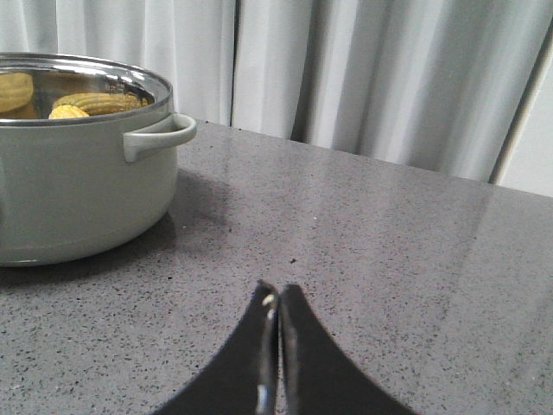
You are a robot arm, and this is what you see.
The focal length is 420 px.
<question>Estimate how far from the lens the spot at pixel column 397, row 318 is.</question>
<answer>371 mm</answer>
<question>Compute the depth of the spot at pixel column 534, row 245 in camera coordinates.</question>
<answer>523 mm</answer>
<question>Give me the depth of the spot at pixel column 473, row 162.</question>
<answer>671 mm</answer>
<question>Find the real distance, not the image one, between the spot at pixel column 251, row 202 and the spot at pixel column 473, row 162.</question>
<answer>377 mm</answer>
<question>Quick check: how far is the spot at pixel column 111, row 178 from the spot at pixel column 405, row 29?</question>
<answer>494 mm</answer>
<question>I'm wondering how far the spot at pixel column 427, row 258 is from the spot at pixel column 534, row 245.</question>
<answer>162 mm</answer>
